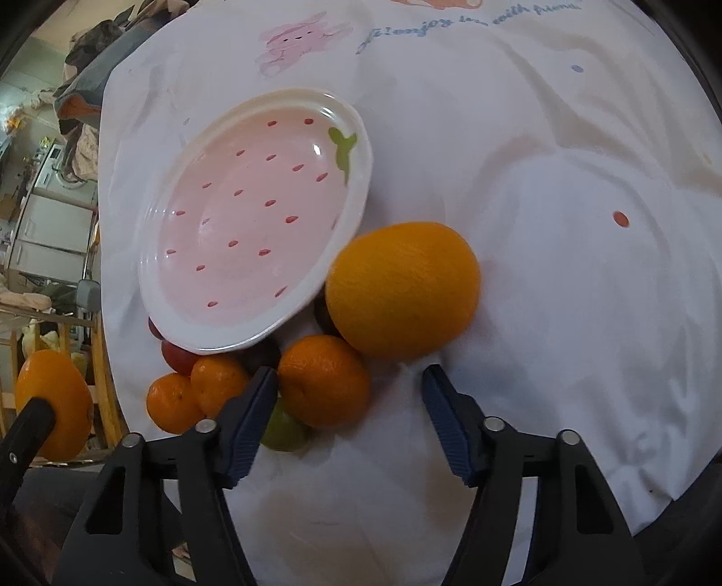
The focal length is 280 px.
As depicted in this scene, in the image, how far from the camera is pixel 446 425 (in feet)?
0.27

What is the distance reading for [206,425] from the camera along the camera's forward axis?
72 millimetres

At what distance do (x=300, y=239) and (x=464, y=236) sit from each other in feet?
0.30

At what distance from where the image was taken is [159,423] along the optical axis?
141mm

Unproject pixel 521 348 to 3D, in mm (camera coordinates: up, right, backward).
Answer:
(-20, 70, -97)

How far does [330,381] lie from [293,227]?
0.10 meters

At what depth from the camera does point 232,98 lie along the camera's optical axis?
0.21 metres

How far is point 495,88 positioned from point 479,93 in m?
0.01

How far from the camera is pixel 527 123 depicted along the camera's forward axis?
0.369 feet

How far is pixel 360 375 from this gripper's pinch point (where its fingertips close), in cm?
1.9

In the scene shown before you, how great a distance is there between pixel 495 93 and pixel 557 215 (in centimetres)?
9.0

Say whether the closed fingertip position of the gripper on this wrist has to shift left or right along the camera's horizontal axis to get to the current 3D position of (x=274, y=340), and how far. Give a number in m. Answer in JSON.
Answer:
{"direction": "left", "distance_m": 0.043}

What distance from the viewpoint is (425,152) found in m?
0.13

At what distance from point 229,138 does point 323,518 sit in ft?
0.91

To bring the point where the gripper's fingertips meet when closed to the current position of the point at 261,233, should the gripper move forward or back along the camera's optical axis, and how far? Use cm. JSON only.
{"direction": "forward", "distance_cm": 4.5}

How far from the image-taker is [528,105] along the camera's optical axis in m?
0.11

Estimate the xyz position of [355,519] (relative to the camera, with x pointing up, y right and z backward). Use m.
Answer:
(-0.110, 0.003, -0.108)

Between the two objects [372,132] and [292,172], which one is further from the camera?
[292,172]

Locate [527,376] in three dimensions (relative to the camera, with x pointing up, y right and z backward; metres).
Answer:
(-0.031, 0.072, -0.093)

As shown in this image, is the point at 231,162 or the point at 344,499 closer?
the point at 344,499

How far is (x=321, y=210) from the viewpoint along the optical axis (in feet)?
0.52

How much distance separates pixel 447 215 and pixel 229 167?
17.8 cm

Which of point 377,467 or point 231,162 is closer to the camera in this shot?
point 377,467

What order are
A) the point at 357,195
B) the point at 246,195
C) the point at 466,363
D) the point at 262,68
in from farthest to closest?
1. the point at 262,68
2. the point at 246,195
3. the point at 357,195
4. the point at 466,363

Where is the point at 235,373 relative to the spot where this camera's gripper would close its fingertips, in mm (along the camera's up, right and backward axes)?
(-3, -63, -10)

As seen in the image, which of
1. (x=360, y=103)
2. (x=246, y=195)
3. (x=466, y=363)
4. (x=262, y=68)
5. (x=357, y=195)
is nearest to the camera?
(x=466, y=363)

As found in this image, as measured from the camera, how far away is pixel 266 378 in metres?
0.10
